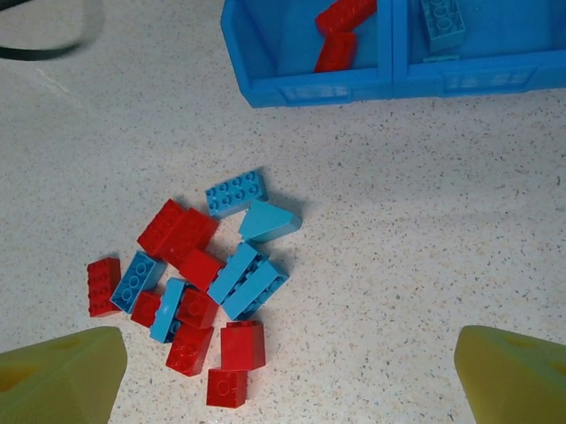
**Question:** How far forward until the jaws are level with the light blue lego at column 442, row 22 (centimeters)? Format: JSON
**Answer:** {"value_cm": 32.3}

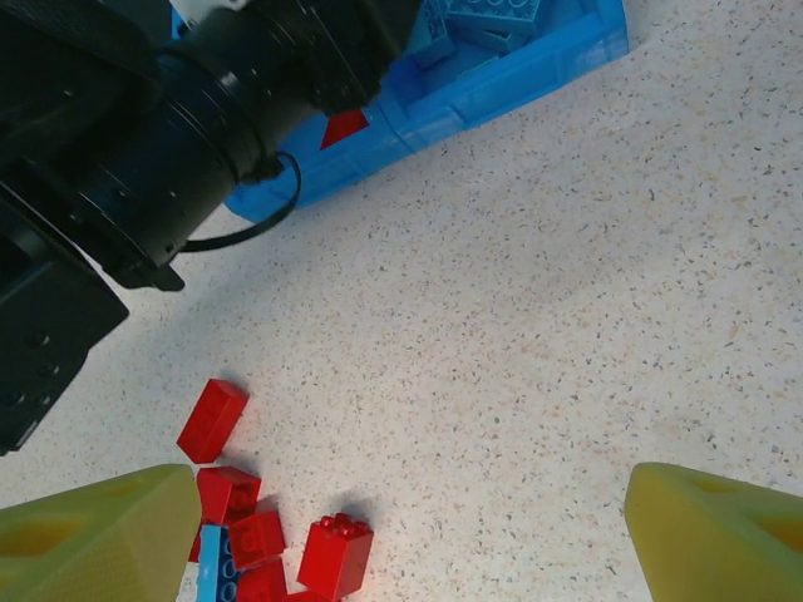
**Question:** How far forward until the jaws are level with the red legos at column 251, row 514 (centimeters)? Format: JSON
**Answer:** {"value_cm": 20.3}

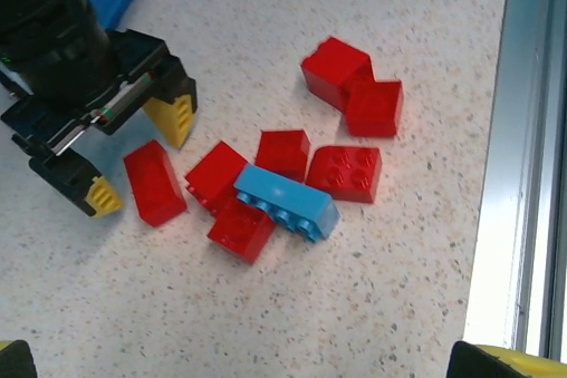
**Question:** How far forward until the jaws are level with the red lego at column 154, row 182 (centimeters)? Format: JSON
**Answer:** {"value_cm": 23.4}

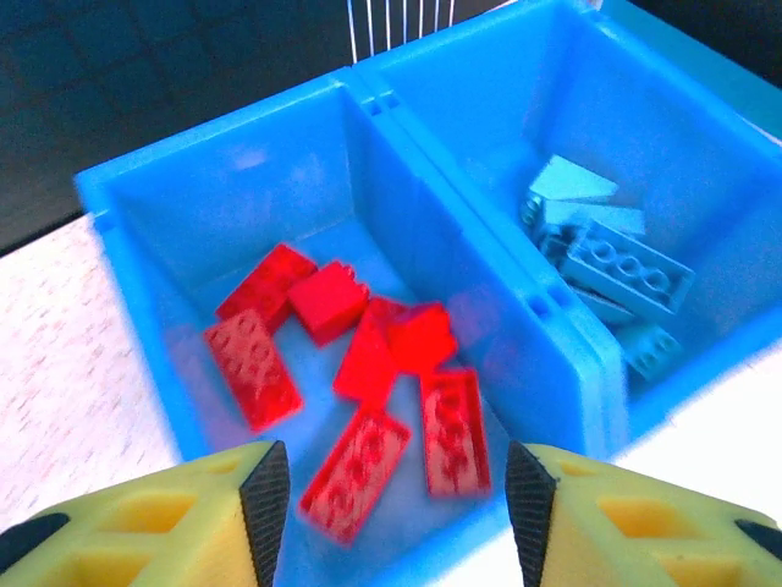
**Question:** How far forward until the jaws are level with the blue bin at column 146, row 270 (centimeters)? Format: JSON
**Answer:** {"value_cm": 13.0}

